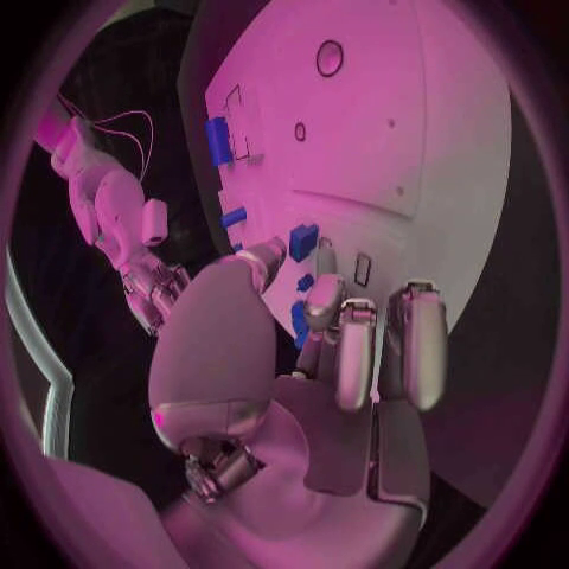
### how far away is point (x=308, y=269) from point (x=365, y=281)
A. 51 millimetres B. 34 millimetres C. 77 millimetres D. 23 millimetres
C

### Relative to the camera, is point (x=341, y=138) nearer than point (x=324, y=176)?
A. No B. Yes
B

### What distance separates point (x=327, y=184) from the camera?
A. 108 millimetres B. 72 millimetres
A

